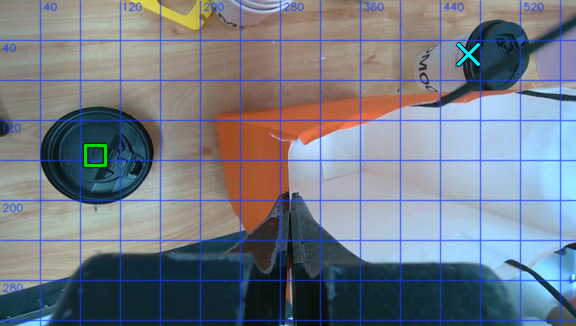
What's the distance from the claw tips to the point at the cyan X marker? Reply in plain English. I estimate 0.323 m.
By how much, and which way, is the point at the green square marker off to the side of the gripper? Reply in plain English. Looks like 0.194 m left.
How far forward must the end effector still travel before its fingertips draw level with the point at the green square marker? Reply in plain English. Something like 0.107 m.
